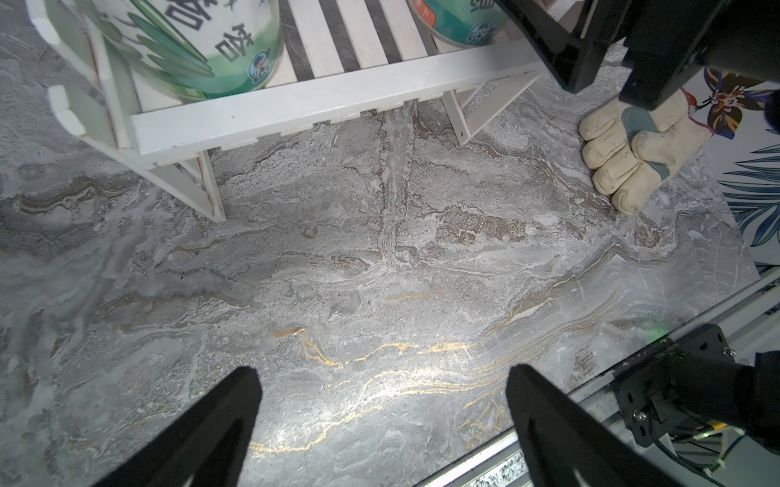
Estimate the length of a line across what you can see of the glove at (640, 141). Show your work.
Real size ≈ 14.2 cm
Opposite edges: (603, 105), (674, 174)
Apparent size = √((674 - 603)² + (174 - 105)²) = 99 px
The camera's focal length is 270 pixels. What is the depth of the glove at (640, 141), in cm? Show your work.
Distance from the camera = focal length × real size / apparent size = 270 × 14.2 / 99 = 38.7 cm
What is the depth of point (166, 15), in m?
0.101
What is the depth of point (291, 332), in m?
0.259
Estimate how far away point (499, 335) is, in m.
0.307
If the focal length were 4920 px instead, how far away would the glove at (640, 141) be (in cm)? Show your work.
Distance from the camera = focal length × real size / apparent size = 4920 × 14.2 / 99 = 705.7 cm
